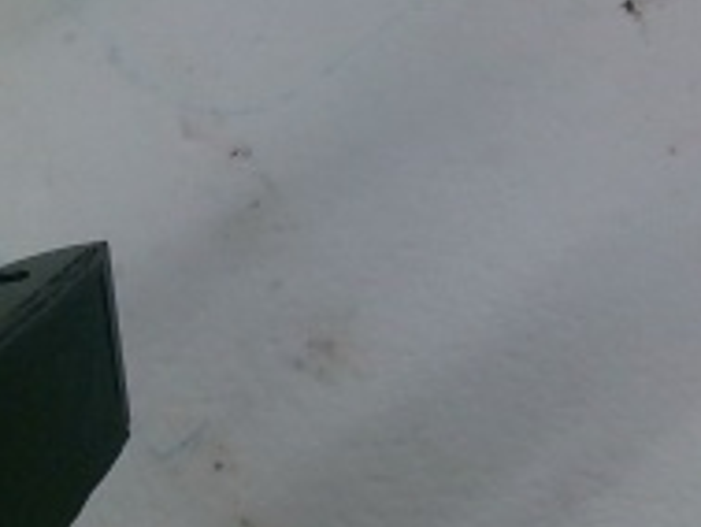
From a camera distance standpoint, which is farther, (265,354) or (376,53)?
(376,53)

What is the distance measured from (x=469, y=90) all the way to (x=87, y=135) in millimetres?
99

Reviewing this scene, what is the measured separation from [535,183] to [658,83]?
0.152 ft

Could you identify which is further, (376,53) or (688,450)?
(376,53)

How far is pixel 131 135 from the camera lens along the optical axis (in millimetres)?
209

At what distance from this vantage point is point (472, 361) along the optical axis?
19.0cm

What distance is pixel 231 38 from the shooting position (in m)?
0.217

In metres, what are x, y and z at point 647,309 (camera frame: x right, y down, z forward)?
(0.073, 0.011, 0.193)

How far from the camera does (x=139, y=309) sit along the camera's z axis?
0.196m

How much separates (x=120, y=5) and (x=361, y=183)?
8.3cm

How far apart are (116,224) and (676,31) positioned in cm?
15.8

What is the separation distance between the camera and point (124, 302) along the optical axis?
0.646 feet

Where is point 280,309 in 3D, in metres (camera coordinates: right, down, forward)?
(-0.016, 0.011, 0.195)

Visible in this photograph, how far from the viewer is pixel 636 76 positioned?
21.1 centimetres

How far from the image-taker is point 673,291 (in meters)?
0.194

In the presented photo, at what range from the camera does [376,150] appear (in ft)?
0.677

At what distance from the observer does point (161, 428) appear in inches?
7.41

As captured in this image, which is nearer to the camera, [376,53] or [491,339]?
[491,339]

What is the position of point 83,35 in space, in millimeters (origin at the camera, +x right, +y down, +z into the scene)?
(-70, -61, 218)
